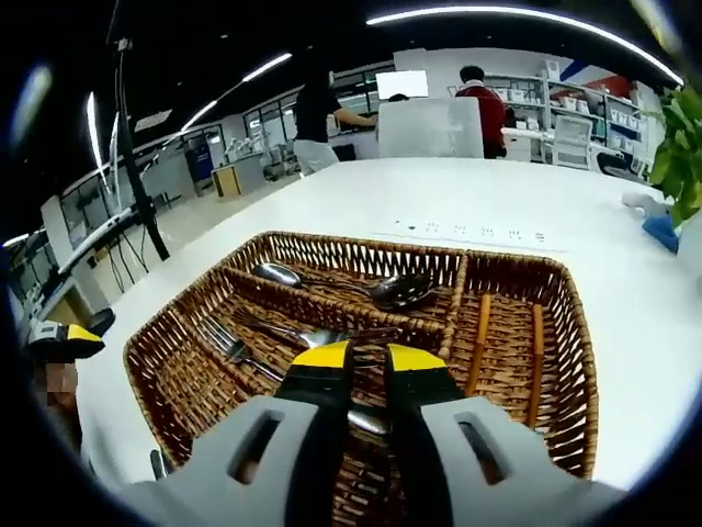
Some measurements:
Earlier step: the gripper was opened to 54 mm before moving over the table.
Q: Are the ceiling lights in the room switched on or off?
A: The ceiling lights are switched on.
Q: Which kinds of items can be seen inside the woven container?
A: It holds spoons, forks and a pair of wooden sticks.
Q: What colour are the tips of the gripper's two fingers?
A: The tips of the gripper's fingers are yellow.
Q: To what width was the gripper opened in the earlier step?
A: 54 mm
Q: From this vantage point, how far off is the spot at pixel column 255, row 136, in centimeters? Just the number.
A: 495.2
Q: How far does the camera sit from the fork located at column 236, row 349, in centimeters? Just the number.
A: 17.6
